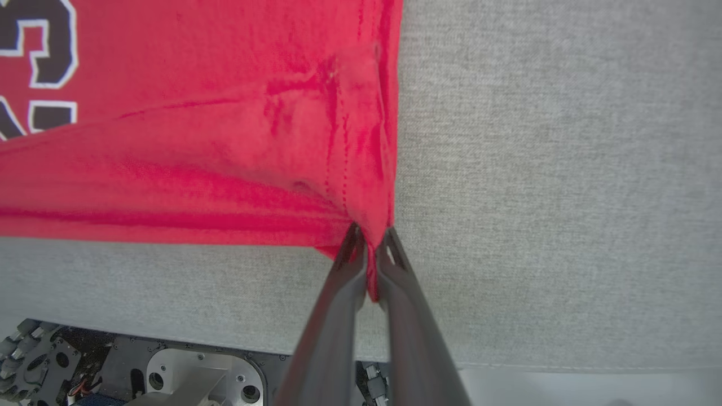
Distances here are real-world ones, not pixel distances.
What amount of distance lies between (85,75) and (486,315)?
0.219 meters

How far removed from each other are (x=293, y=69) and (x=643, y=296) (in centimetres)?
19.6

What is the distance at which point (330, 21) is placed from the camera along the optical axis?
10.9 cm

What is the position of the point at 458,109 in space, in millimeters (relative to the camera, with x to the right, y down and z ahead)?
(42, -39, 116)

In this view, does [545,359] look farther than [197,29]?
Yes

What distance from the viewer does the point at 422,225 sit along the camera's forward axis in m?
0.128

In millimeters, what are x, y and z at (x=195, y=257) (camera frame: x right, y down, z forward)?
(-85, 29, 140)

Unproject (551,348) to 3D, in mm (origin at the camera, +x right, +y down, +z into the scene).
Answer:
(99, 77, 139)

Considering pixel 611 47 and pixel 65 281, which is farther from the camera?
pixel 65 281

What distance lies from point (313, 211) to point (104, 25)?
4.78 inches

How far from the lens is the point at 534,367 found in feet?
0.467

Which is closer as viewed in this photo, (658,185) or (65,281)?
(658,185)

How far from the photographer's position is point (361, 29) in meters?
0.109

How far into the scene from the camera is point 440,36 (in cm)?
11.2

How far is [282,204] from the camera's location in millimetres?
127

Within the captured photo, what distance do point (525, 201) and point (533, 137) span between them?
0.028 metres

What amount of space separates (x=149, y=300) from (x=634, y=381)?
272mm

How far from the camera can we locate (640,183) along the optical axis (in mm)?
118

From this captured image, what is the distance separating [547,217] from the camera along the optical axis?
0.123m

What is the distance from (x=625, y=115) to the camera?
113 mm

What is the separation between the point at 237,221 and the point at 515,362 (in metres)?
0.160
